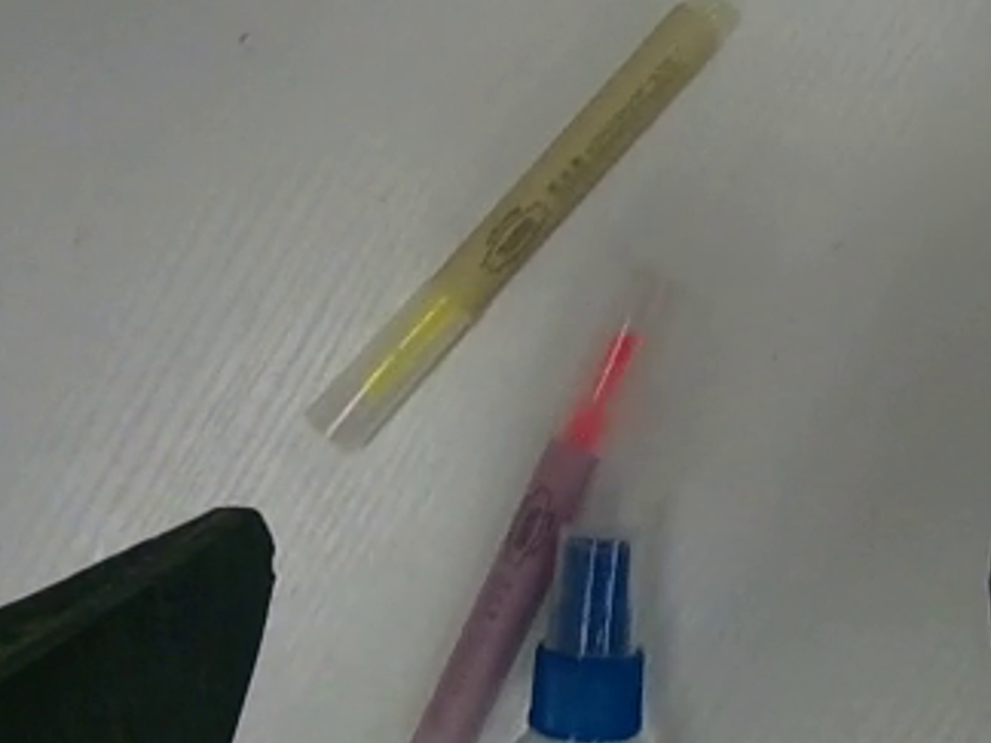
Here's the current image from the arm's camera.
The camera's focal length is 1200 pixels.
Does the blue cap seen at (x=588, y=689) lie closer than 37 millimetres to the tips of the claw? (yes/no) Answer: No.
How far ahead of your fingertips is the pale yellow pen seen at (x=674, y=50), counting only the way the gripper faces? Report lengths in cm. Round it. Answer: 13 centimetres.
